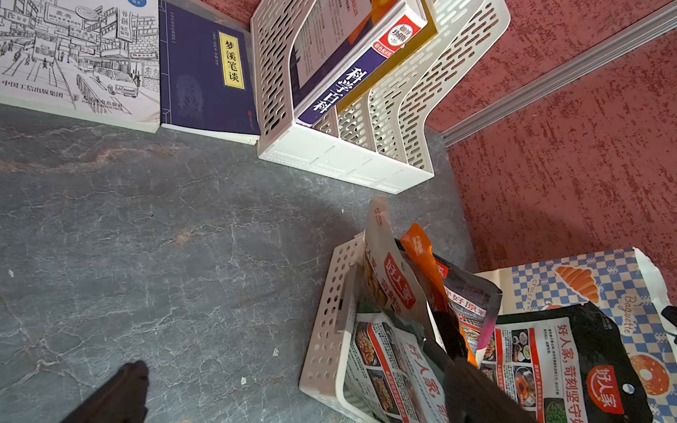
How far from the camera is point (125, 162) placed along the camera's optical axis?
0.302 m

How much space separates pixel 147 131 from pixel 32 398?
0.251 m

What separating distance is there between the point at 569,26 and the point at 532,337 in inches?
22.74

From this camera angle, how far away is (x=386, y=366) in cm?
32.4

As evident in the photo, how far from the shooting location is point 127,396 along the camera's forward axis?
3.08 inches

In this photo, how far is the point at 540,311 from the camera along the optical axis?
1.600 ft

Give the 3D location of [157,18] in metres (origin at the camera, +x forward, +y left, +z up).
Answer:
(0.356, 0.230, 0.230)

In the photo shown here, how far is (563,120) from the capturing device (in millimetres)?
792

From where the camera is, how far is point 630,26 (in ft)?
2.313

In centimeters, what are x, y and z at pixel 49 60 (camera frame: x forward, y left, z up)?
(26.5, 28.7, 14.1)

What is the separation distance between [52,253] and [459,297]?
40.1 centimetres

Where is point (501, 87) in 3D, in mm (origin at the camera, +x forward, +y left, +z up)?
(822, -395, 290)

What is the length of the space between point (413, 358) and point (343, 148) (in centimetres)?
27.4

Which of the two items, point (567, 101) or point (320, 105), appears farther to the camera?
point (567, 101)

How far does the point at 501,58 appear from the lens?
72.9 cm

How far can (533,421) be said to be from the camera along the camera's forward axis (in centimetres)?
7.6

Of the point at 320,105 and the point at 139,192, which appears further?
the point at 320,105

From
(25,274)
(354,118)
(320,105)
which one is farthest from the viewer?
(354,118)

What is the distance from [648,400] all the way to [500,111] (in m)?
0.665

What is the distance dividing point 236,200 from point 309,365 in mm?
210

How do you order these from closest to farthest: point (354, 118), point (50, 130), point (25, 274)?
point (25, 274)
point (50, 130)
point (354, 118)

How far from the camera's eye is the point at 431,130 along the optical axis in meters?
0.880

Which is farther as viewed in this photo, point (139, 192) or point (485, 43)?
point (485, 43)
